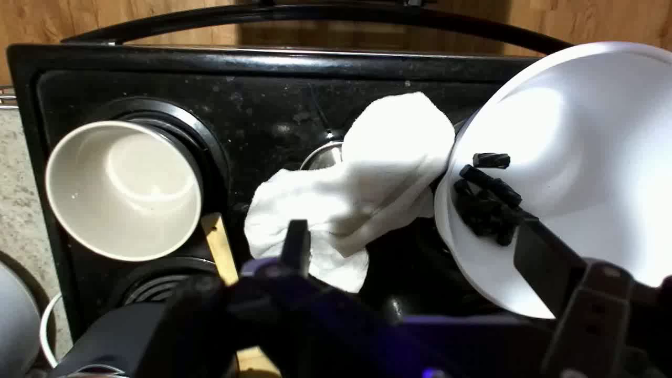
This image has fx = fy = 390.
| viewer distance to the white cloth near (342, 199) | 43 cm |
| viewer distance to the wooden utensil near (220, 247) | 51 cm |
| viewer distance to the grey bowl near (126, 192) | 49 cm |
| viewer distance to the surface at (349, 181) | 43 cm |
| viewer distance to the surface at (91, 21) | 128 cm |
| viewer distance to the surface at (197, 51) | 45 cm |
